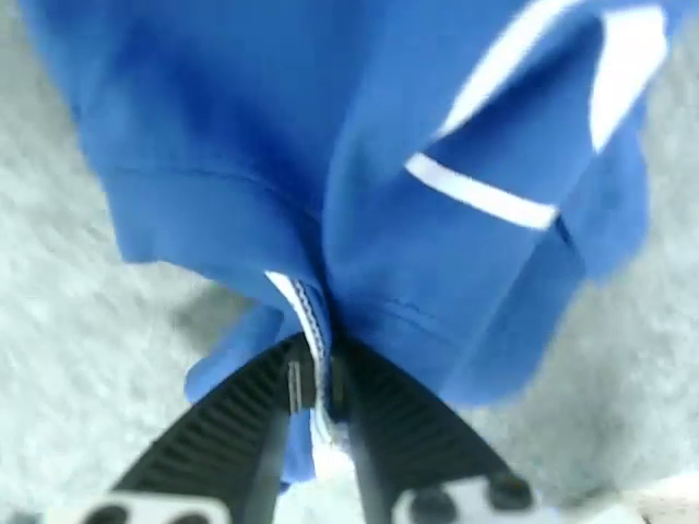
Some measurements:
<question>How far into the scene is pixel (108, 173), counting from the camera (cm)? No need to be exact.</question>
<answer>11</answer>
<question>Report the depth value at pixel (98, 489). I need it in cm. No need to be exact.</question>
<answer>19</answer>
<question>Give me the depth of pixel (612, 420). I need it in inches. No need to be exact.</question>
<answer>8</answer>
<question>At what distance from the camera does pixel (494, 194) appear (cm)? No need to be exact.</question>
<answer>12</answer>
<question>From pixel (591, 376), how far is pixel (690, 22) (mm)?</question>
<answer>127</answer>
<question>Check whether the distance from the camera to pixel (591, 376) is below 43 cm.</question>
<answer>yes</answer>
